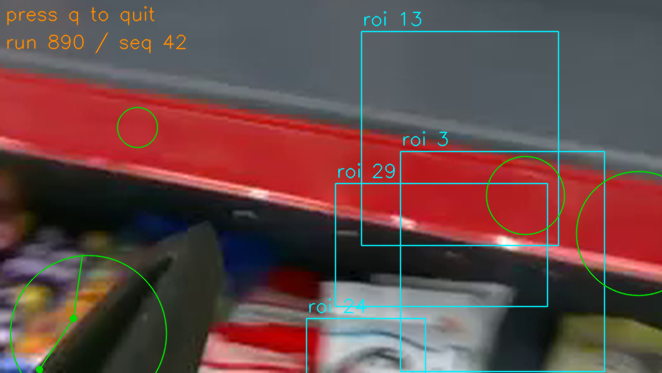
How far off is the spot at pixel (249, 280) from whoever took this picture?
36 in
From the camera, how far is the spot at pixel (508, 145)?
14 in
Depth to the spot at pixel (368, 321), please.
30 in
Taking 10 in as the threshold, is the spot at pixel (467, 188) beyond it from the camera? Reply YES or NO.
YES
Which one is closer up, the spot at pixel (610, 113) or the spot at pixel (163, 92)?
the spot at pixel (610, 113)
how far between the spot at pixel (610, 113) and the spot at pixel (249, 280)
23 in
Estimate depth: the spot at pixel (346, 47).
17 in
